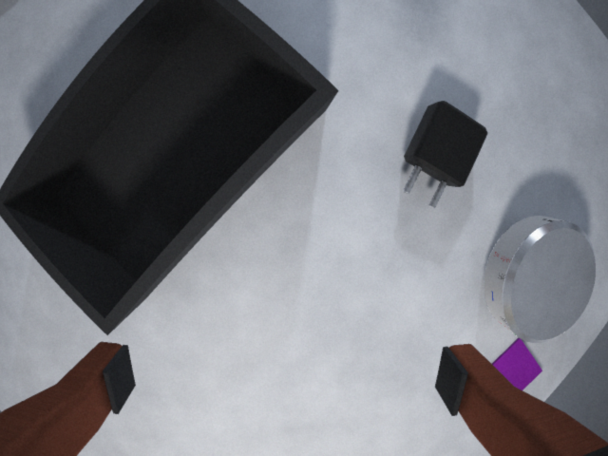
Q1. Depth estimate for the can at <540, 277>, please. (in metres) No need to be exact. Just the number.
A1. 0.21

Q2. Find the depth of the bin at <156, 147>. (in metres) No need to be exact. Just the number.
A2. 0.22

Q3. How much more depth does the tile at <518, 365> have than the plug at <445, 147> (metres)? No need to be exact. Just the number.
A3. 0.05

